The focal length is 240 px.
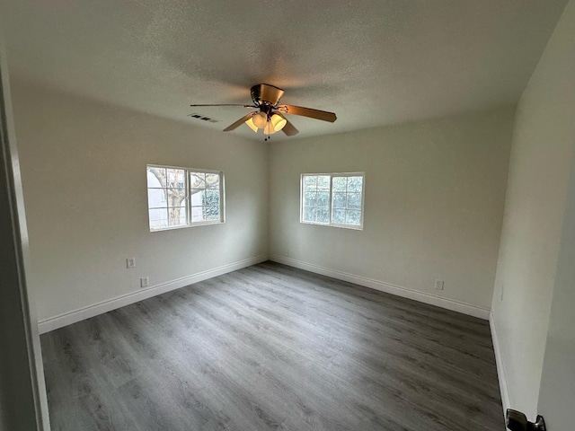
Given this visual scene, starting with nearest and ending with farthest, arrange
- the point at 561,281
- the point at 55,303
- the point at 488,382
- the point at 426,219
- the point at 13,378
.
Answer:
1. the point at 13,378
2. the point at 561,281
3. the point at 488,382
4. the point at 55,303
5. the point at 426,219

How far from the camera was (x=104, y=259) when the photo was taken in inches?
114

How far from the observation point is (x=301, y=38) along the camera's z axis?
5.05ft

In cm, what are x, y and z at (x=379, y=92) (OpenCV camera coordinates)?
(88, -117, 232)

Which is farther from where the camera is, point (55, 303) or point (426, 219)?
point (426, 219)

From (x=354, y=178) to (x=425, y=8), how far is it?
8.87 ft

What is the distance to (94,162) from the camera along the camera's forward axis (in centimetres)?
276

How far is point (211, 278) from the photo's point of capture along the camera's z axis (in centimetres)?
405

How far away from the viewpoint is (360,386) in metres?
1.89

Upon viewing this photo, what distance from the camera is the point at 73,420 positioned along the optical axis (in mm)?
1585

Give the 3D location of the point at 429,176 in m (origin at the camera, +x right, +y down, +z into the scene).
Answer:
(1.84, -0.50, 3.15)

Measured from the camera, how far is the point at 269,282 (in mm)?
3945

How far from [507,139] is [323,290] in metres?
2.87

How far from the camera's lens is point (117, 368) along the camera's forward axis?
2.04 m

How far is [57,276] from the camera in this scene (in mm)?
2580

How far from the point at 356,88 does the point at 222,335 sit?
2.75m

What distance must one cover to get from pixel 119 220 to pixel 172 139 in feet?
4.20

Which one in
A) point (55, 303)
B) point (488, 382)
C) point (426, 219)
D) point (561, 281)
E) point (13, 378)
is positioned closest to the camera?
point (13, 378)

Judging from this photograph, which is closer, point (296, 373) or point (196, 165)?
point (296, 373)

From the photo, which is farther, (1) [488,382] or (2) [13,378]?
(1) [488,382]

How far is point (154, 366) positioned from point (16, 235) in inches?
86.2

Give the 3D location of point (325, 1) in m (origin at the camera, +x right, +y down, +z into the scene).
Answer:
(0.19, -1.09, 1.25)

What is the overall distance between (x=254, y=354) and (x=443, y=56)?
2.82m
